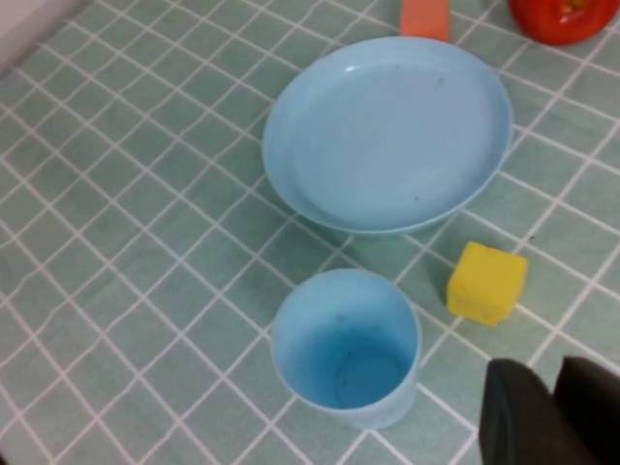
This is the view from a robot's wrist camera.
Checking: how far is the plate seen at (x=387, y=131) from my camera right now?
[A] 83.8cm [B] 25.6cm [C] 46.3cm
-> C
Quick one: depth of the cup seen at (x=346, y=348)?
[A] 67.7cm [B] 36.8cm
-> B
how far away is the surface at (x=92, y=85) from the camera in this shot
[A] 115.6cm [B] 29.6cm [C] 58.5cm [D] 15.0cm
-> C
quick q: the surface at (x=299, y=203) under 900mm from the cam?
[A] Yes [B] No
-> A
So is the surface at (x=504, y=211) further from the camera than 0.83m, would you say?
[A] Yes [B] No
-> B
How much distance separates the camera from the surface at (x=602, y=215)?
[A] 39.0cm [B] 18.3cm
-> A
